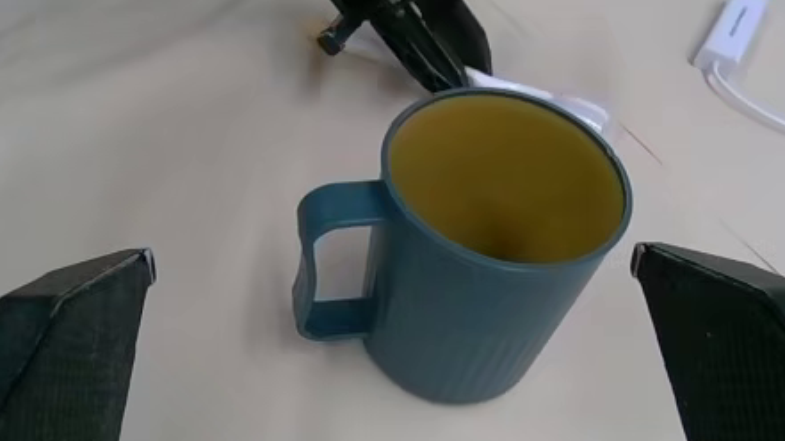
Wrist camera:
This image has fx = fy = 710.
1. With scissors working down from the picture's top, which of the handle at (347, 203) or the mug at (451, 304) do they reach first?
the handle
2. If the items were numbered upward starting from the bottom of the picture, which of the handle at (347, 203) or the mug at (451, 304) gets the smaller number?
the mug
